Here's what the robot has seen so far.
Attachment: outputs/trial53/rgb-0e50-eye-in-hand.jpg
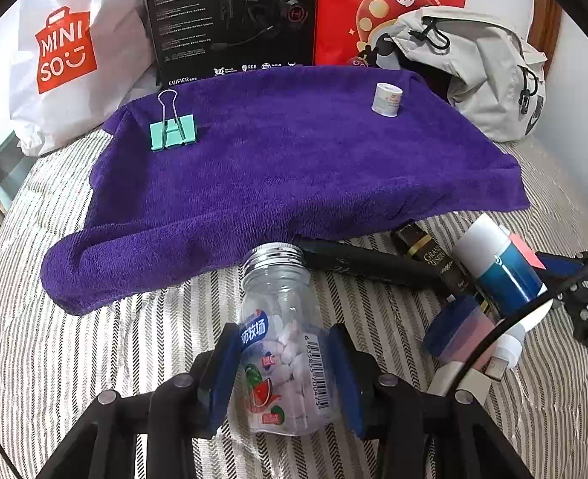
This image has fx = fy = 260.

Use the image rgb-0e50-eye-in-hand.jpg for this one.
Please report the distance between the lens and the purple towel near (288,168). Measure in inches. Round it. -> It's roughly 7 inches from the lens.
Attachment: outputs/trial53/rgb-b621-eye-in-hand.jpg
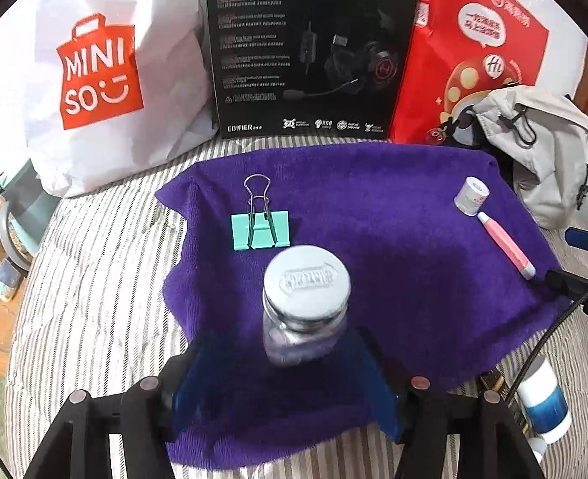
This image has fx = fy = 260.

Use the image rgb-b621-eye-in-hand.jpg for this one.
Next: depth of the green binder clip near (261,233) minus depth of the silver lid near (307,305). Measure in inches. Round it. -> Estimated 4 inches.
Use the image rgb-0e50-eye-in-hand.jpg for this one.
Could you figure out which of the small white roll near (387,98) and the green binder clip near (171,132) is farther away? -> Probably the small white roll.
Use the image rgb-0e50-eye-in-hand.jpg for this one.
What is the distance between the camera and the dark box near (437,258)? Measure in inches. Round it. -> I'd estimate 5 inches.
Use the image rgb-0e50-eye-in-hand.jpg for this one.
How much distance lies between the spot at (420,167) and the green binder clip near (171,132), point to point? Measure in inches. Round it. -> 9 inches
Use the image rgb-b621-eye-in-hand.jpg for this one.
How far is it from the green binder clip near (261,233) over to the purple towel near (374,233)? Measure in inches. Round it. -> Approximately 4 inches.
